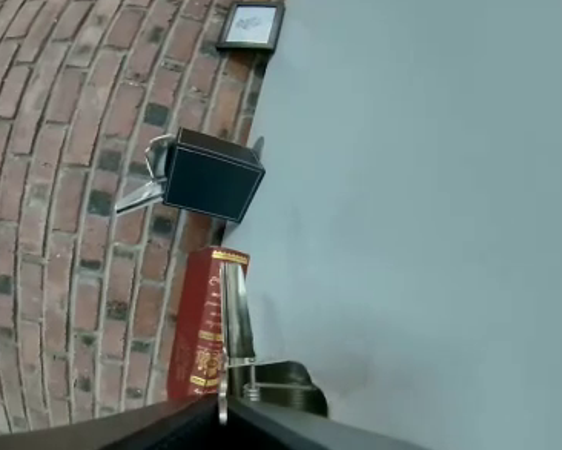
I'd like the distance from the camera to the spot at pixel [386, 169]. 14.5 cm
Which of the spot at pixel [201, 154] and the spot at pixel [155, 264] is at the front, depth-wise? the spot at pixel [201, 154]
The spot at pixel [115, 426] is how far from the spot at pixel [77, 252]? 39.1 cm
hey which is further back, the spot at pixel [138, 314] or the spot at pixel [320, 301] the spot at pixel [138, 314]
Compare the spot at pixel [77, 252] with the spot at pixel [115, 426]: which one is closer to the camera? the spot at pixel [115, 426]
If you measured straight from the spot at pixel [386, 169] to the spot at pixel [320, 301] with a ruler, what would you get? 9.4 cm
